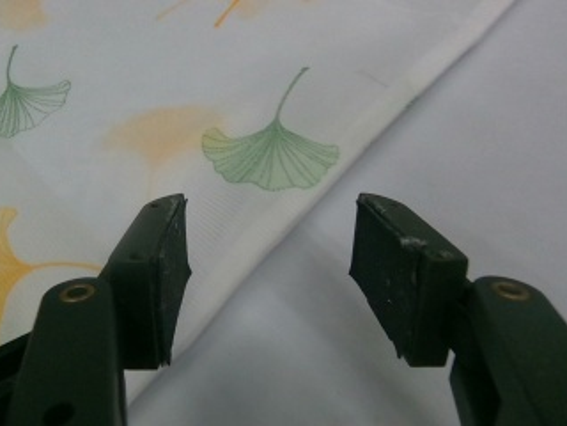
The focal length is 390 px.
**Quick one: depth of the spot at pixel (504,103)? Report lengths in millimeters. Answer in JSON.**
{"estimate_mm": 156}

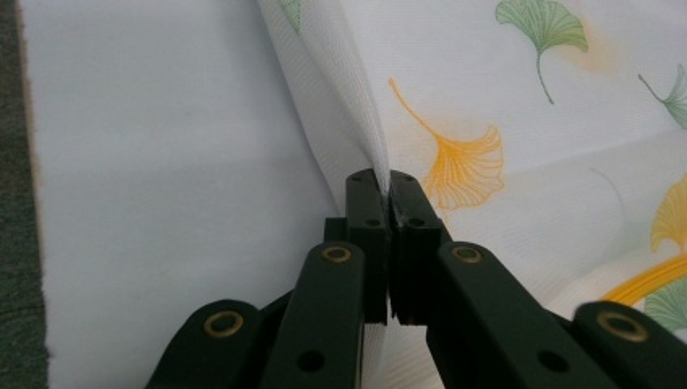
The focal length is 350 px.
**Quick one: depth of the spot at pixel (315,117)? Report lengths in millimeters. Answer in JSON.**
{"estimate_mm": 121}

